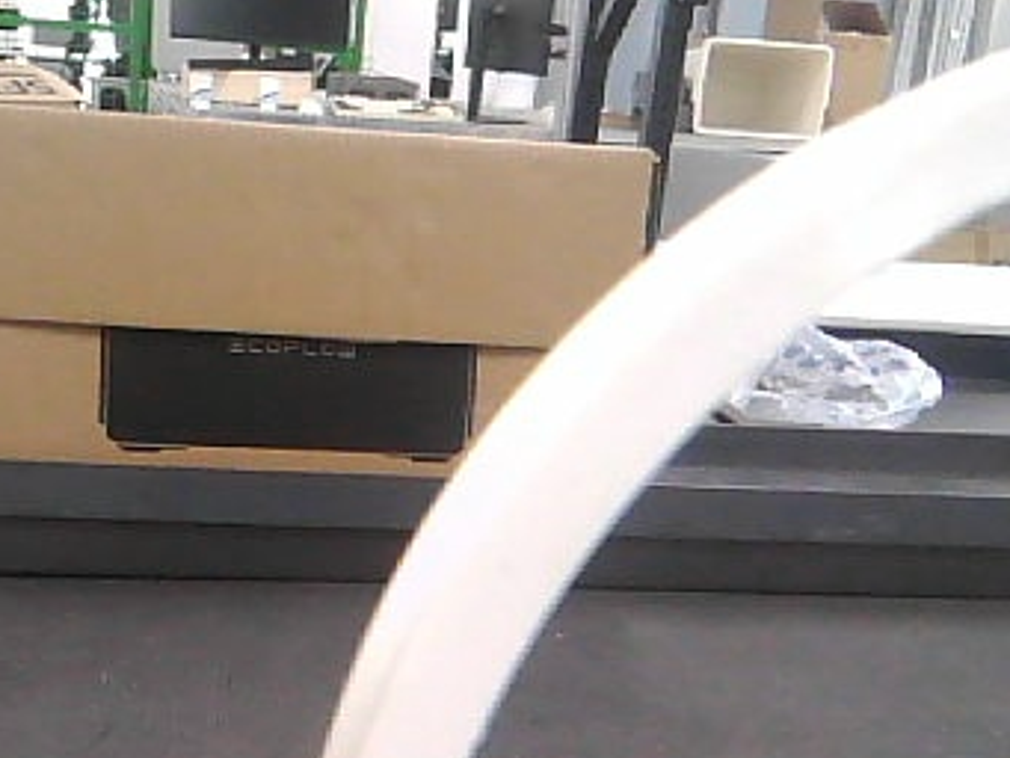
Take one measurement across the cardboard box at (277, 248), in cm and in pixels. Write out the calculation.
Real size ≈ 20.7 cm
Opposite edges: (266, 469), (284, 129)
Size in pixels = √((284 − 266)² + (469 − 129)²) = 340 px
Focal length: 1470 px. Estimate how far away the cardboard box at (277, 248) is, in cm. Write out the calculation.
Depth = focal length × real size ÷ size in pixels = 1470 × 20.7 ÷ 340 = 89.5 cm
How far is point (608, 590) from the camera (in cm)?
96.7
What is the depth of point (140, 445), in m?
0.92
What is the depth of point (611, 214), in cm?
91.2
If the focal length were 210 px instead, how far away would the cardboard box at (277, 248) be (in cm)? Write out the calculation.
Depth = focal length × real size ÷ size in pixels = 210 × 20.7 ÷ 340 = 12.8 cm
